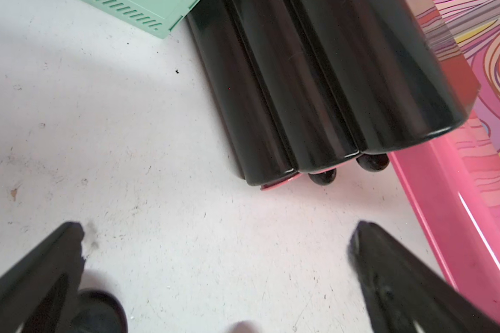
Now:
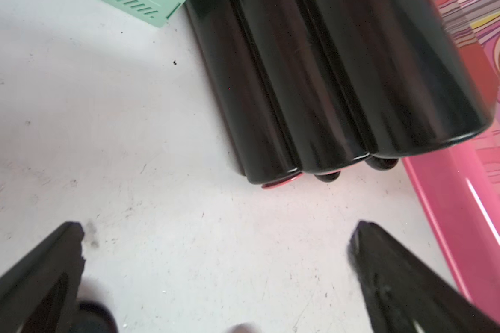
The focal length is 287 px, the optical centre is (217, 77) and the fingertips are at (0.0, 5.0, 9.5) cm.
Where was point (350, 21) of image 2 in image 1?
[338, 30]
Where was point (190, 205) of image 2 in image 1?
[193, 205]
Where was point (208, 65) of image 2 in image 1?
[208, 73]
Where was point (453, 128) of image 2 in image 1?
[431, 123]
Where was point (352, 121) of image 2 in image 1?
[343, 121]
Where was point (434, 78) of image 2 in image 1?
[413, 80]
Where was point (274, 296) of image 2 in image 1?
[274, 295]
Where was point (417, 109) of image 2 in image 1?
[400, 108]
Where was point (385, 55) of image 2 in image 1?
[370, 60]
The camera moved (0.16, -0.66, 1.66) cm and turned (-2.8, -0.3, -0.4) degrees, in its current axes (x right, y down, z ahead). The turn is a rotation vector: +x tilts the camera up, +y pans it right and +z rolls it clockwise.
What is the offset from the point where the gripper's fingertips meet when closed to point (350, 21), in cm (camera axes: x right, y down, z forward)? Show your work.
In image 1: (338, 30)
Lens distortion: small
With the camera's turn undone = (338, 30) rotated by (2.8, 0.3, 0.4) degrees = (341, 16)
Disparity in x = 341 − 350 = -9 px, too small to triangulate
Estimated depth ≈ 18.2 cm
Right of the camera ≈ 8.4 cm
Down from the camera ≈ -3.3 cm
Offset = (right, down, depth) − fingertips = (8.4, -3.3, 18.2) − (0.0, 5.0, 9.5) = (8.4, -8.3, 8.7) cm
Would the fingertips close on that exact spot? no
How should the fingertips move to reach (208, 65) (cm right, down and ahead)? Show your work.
In image 1: (208, 73)
Lens distortion: small
With the camera's turn undone = (208, 73) rotated by (2.8, 0.3, 0.4) degrees = (210, 59)
Disparity in y = 59 − 65 = -6 px, too small to triangulate
Estimated depth ≈ 27.3 cm
Right of the camera = (x − centre x) × depth / focal length = (208 − 217) × 27.3 / 287 = -0.9 cm
Down from the camera = (y − centre y) × depth / focal length = (65 − 77) × 27.3 / 287 = -1.1 cm
Offset = (right, down, depth) − fingertips = (-0.9, -1.1, 27.3) − (0.0, 5.0, 9.5) = (-0.9, -6.1, 17.8) cm
Would the fingertips close on that exact spot? no
